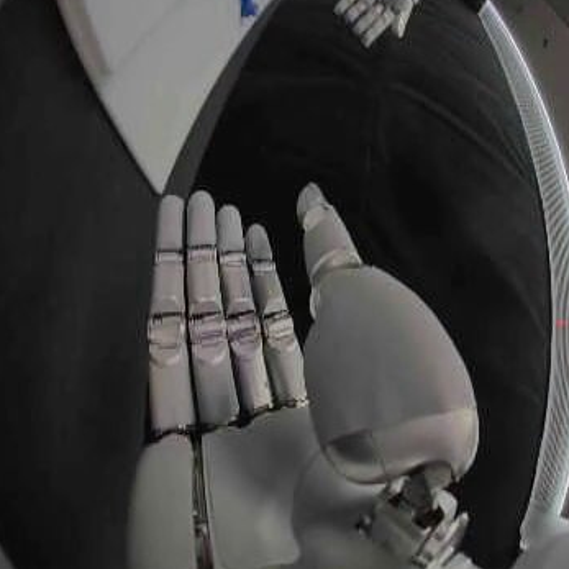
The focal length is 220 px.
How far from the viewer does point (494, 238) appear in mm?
689

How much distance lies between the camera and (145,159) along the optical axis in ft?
0.549

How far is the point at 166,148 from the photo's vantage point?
192 mm

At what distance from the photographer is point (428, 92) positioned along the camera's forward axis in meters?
0.790

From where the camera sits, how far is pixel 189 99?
0.198 m

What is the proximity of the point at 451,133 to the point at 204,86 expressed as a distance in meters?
1.117

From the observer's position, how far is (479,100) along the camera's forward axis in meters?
0.824

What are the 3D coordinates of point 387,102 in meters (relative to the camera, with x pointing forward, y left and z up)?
(0.761, -0.432, 0.640)

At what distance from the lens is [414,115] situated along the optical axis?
76.1 centimetres

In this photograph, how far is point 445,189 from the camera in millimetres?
717

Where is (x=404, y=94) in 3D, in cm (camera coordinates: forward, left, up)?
(77.5, -53.6, 71.7)

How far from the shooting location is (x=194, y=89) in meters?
0.199

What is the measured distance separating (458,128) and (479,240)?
49.3 centimetres

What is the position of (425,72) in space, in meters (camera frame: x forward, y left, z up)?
(0.813, -0.731, 0.927)
